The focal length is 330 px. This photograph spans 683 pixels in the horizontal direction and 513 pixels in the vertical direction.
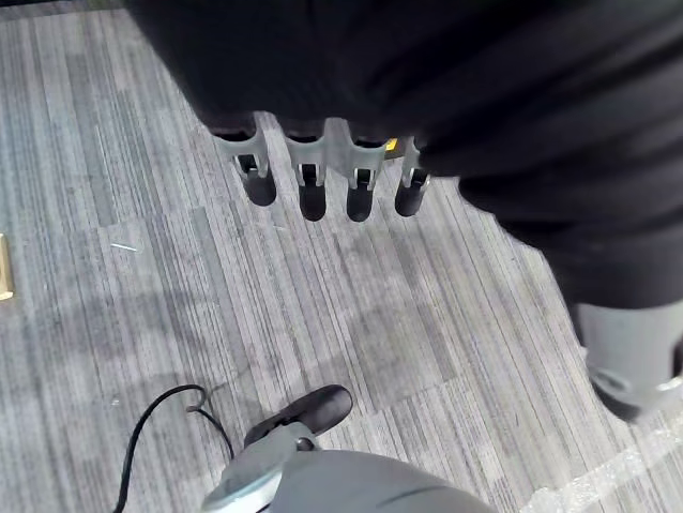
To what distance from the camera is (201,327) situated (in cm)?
61.4

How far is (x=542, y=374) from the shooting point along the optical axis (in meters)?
0.689

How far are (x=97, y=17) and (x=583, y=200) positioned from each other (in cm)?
102.9

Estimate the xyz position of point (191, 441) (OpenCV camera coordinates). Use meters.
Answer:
(-0.255, 0.315, 0.556)

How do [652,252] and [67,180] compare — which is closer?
[652,252]

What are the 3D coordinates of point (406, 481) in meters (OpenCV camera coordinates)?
(0.027, 0.094, 0.135)

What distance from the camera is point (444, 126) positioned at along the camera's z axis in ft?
0.297

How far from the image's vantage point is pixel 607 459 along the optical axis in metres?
0.658

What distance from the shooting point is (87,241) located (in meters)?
0.628

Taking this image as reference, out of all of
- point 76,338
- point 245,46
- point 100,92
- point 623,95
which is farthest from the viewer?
point 100,92

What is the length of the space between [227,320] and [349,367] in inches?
9.78

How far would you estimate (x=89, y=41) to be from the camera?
742mm

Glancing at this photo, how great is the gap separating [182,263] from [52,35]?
577mm

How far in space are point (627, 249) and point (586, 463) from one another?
0.820m

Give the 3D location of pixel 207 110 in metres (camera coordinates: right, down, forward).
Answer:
(-0.048, -0.052, 0.125)

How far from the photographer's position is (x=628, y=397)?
0.131 meters

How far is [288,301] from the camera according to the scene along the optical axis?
0.654 metres

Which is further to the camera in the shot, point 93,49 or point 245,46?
point 93,49

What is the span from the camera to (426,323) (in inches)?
26.66

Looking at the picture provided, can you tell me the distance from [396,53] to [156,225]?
692mm

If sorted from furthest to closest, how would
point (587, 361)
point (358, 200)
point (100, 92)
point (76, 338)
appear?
point (100, 92), point (76, 338), point (358, 200), point (587, 361)

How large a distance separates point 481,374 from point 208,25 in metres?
0.728
